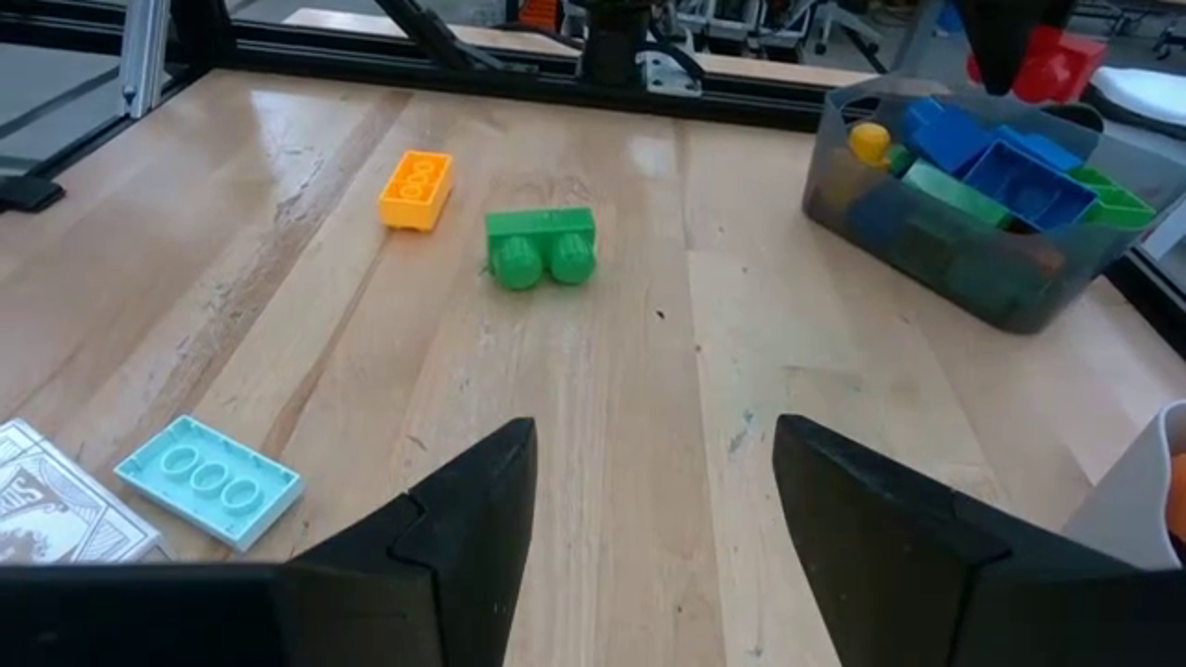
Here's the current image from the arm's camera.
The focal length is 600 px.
the on-screen vertical direction for getting the light-blue block at (195, 471) to the orange block at (417, 188) is up
from the camera's view, the light-blue block at (195, 471) is, relative to the green block at (542, 239), on the left.
Toward the light-blue block at (195, 471), the green block at (542, 239) must move in the image in this vertical direction: down.
